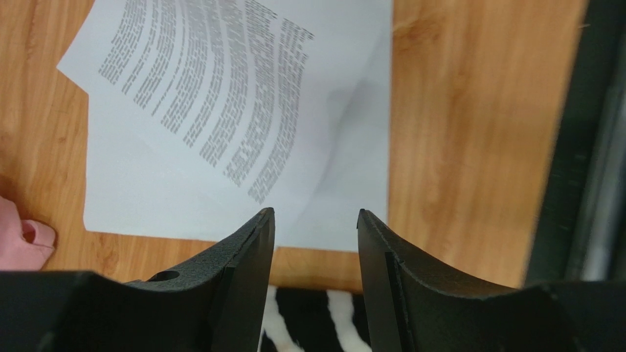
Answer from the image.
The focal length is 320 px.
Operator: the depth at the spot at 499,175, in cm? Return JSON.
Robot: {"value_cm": 23.5}
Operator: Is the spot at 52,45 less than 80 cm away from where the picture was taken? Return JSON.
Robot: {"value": true}
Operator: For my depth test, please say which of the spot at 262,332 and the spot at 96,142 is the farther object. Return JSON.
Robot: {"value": "spot at 96,142"}
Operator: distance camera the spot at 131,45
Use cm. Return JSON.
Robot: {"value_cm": 30.4}
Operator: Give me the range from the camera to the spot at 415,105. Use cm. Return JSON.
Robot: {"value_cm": 24.7}
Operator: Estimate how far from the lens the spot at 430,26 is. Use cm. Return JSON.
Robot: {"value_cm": 24.5}
